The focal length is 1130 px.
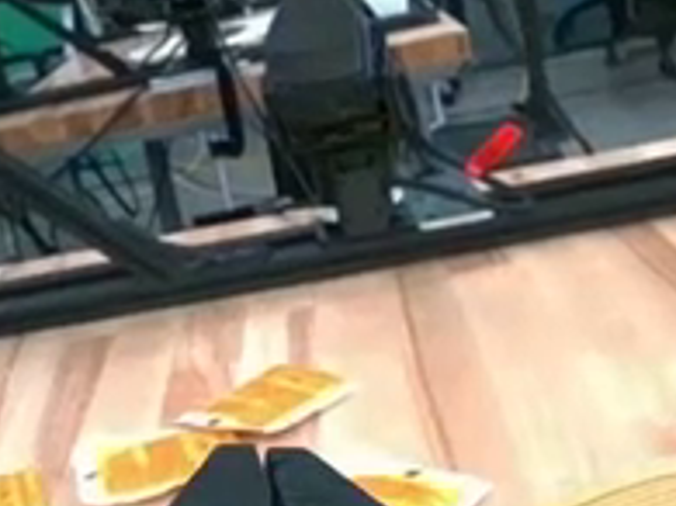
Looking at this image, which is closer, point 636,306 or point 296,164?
point 636,306

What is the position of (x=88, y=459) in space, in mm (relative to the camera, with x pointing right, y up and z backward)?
(-125, -102, -546)

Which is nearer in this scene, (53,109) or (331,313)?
(331,313)

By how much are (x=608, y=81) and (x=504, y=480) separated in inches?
175.30

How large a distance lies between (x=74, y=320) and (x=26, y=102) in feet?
3.789

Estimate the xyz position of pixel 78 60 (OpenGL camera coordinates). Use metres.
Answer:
(-0.467, 0.343, -1.991)

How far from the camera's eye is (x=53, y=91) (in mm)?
1843

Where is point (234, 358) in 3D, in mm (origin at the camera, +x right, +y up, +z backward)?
(-62, -62, -654)

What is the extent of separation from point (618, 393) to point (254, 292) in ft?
0.969

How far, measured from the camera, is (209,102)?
1.724 m

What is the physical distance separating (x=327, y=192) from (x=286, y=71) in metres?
0.091

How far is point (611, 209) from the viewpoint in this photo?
767mm

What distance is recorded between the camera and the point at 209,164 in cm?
185.7

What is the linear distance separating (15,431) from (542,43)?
160.32 inches

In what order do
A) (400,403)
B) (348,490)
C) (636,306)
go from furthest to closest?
1. (636,306)
2. (400,403)
3. (348,490)

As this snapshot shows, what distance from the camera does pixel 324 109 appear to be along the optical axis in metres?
0.722

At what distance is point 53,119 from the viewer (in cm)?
173.9

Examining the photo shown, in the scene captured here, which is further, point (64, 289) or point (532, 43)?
point (532, 43)

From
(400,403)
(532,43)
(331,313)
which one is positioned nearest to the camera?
(400,403)

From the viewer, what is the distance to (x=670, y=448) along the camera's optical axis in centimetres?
48.3

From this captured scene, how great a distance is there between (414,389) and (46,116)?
1315 mm

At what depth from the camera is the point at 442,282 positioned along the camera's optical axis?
0.719 metres

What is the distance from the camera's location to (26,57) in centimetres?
199.6
